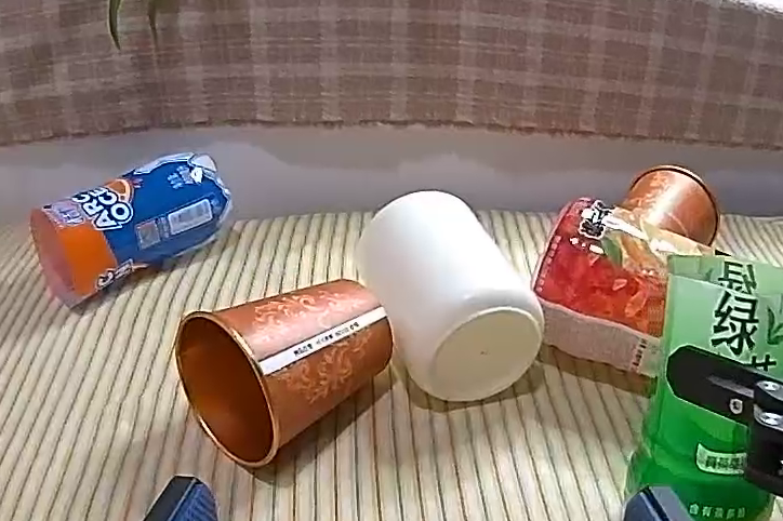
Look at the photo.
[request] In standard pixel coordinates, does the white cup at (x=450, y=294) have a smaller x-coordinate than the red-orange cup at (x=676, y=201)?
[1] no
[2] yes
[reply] 2
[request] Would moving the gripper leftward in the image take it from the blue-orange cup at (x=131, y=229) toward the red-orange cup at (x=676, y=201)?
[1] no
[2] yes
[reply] 1
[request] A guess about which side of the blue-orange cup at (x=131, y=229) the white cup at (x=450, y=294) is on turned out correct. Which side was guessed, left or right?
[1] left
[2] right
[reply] 2
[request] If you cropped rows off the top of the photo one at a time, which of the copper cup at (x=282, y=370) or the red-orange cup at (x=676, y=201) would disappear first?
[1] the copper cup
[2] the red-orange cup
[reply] 2
